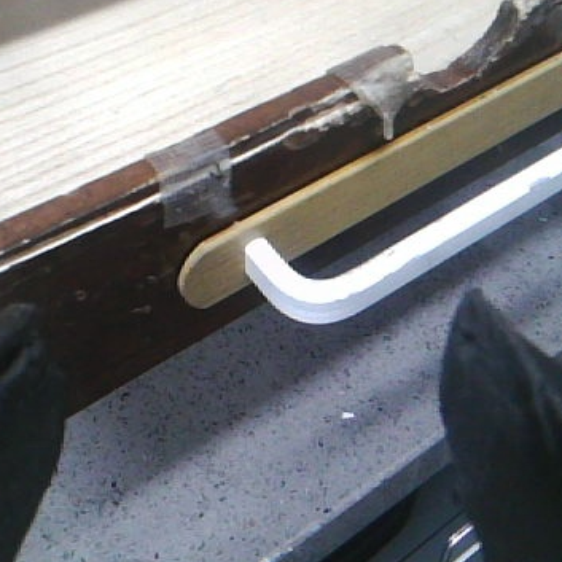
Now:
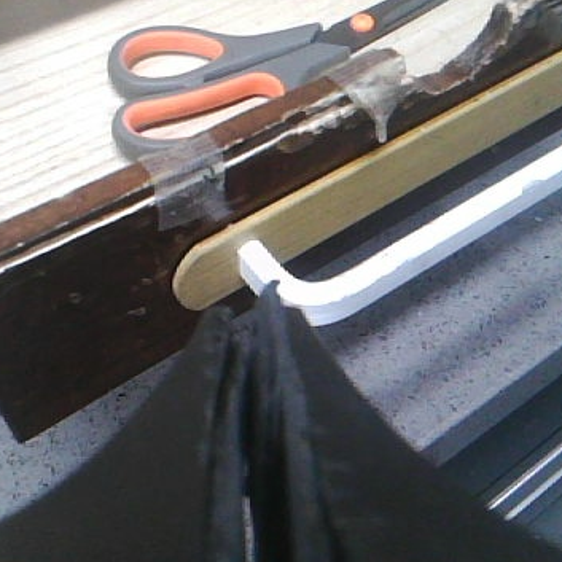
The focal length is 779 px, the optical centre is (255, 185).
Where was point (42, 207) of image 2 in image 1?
[47, 204]
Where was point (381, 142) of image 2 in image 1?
[387, 139]
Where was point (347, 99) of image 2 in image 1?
[354, 96]
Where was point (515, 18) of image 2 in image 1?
[522, 14]
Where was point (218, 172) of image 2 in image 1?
[224, 169]
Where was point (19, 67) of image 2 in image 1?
[24, 66]
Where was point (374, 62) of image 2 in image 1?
[381, 59]
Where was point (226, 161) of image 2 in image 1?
[232, 158]
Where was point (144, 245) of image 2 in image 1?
[149, 243]
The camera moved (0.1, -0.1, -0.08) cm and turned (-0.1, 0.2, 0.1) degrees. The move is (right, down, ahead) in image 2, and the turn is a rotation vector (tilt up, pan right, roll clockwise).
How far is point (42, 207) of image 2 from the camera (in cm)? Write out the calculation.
Match in image 1: (47, 204)
Lens distortion: small
Without the rotation = (47, 204) rotated by (0.1, -0.2, -0.1) degrees = (44, 203)
Parallax in y = 203 - 207 = -4 px, too small to triangulate
Depth by eye ≈ 18.4 cm
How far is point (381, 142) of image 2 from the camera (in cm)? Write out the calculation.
Match in image 1: (387, 139)
Lens distortion: small
Without the rotation = (387, 139) rotated by (0.1, -0.2, -0.1) degrees = (384, 137)
Parallax in y = 137 - 142 = -5 px, too small to triangulate
Depth by eye ≈ 22.6 cm
